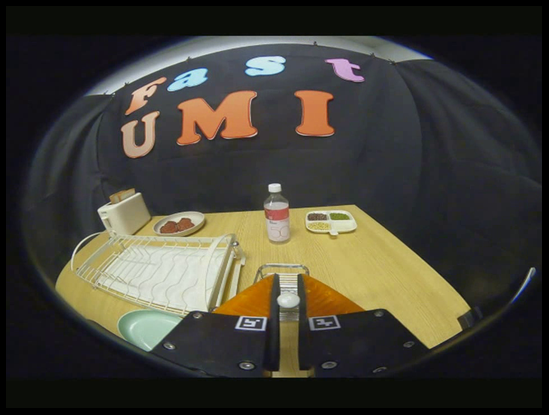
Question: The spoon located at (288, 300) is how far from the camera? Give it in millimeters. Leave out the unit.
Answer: 99

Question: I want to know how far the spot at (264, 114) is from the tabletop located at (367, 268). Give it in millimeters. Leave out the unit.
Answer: 675

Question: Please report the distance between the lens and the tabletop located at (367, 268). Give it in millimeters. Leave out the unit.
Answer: 332

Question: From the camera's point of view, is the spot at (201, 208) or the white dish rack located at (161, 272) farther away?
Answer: spot at (201, 208)

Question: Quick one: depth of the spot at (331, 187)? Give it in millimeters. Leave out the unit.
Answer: 731

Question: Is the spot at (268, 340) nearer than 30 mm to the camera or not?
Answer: nope

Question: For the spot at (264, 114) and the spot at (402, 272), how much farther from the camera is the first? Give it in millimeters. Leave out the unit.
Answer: 331

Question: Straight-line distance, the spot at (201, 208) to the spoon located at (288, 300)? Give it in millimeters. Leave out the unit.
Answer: 750

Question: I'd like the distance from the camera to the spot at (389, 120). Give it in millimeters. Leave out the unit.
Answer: 587

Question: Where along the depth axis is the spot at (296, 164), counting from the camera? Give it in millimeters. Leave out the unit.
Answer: 696

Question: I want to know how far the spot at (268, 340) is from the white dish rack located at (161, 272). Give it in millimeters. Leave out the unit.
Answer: 397

